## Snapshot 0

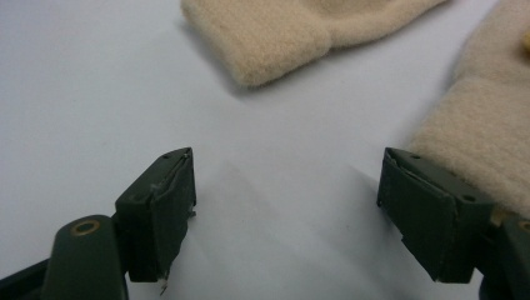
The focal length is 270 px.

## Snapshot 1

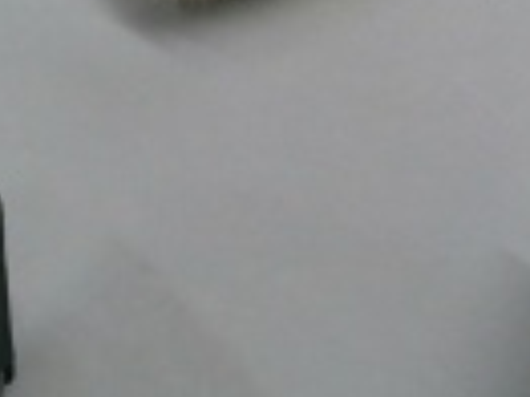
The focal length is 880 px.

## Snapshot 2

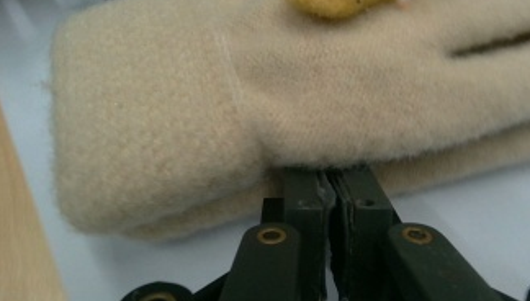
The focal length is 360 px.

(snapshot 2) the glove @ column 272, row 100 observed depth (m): 0.09
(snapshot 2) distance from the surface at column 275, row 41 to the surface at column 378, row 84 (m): 0.03
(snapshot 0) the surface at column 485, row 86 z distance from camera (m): 0.11
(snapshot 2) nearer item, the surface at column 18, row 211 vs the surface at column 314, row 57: surface at column 314, row 57
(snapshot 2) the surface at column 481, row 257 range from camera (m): 0.10
